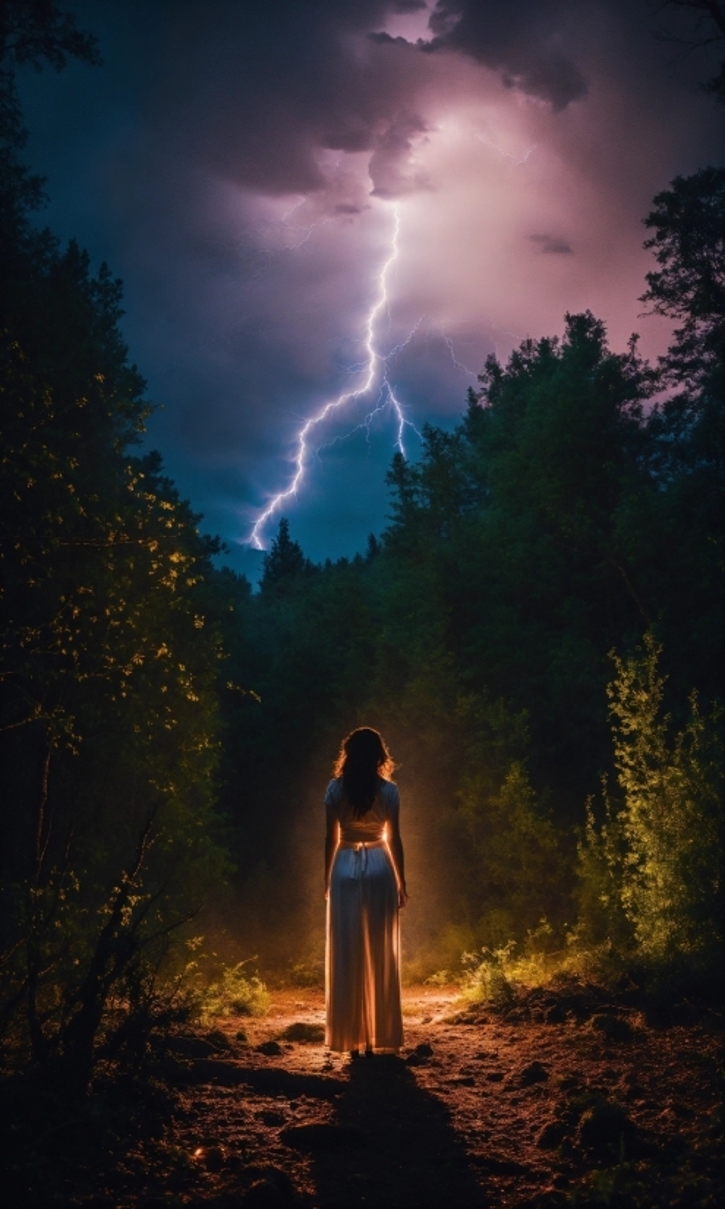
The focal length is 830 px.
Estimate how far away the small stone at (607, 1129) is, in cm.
380.3
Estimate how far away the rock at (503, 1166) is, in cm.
371.5
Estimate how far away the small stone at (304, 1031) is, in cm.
682.4
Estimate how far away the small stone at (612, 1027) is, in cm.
569.9
